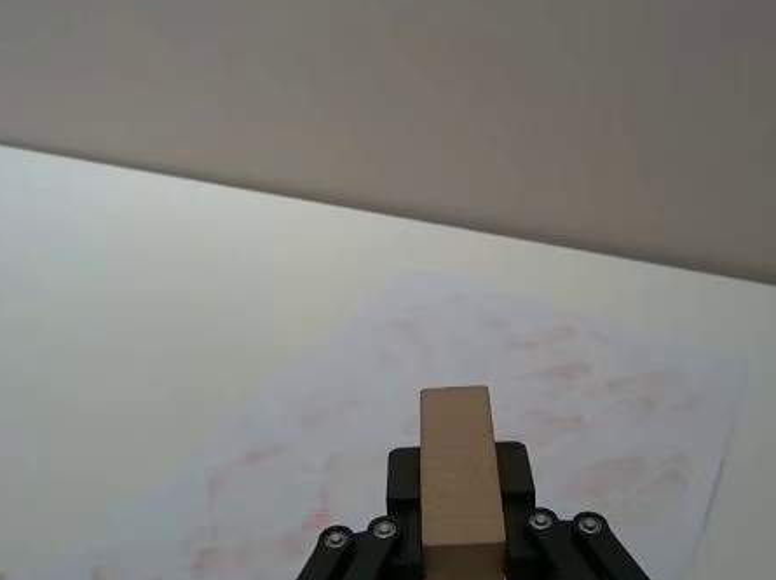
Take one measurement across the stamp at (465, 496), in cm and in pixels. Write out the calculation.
Physical size ≈ 1.9 cm
Edges: (419, 500), (502, 494)
Size in pixels = √((502 − 419)² + (500 − 494)²) = 83 px
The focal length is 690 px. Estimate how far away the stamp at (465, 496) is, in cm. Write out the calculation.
Distance from the camera = focal length × physical size / size in pixels = 690 × 1.9 / 83 = 15.8 cm
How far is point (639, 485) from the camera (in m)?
0.291
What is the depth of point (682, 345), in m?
0.376
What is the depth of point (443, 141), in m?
0.464
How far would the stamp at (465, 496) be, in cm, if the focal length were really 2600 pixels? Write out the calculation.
Distance from the camera = focal length × physical size / size in pixels = 2600 × 1.9 / 83 = 59.5 cm
